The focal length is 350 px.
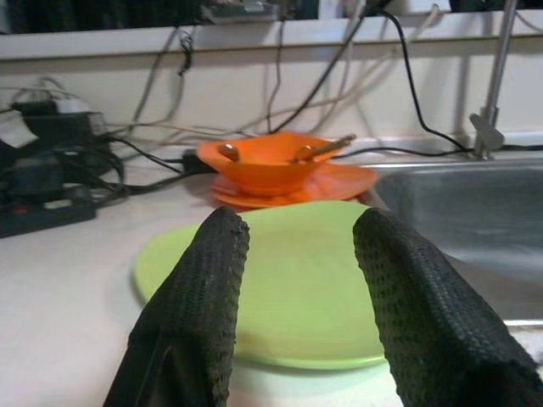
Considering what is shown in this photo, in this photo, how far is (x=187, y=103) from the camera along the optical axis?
62.1 centimetres

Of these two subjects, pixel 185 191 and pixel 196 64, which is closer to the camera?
pixel 185 191

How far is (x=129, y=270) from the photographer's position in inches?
11.54

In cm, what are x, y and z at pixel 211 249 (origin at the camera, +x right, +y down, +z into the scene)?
(-1.4, 1.0, 7.6)

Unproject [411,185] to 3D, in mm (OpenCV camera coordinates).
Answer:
(224, -29, 551)

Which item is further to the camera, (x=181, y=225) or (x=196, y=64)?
(x=196, y=64)

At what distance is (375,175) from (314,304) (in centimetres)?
27.9

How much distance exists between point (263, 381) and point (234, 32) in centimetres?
53.6

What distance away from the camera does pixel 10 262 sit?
0.317 meters

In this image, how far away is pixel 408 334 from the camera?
0.068 metres

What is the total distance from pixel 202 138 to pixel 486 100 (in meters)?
0.495

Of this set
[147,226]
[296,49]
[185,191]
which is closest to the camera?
[147,226]

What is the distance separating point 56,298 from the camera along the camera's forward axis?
26.0 cm

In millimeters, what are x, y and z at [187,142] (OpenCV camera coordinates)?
(-163, -113, 638)

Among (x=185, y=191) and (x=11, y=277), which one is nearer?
(x=11, y=277)

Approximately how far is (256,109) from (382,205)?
0.309 m

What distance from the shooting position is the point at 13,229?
0.369m

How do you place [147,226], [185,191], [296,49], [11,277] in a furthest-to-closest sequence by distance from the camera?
[296,49] > [185,191] > [147,226] > [11,277]

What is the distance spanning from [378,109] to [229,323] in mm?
622

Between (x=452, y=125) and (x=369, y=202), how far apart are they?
0.336 m

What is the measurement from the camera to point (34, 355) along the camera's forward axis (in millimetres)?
207

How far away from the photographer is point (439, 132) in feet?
1.937

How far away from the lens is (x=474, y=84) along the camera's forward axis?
60.6 centimetres
